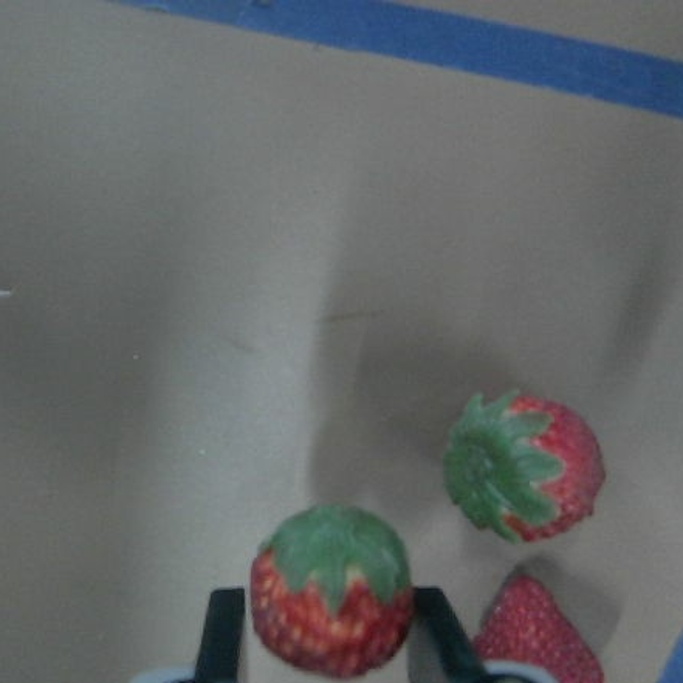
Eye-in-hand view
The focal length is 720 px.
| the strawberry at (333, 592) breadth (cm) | 3.4 |
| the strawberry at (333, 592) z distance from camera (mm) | 144 |
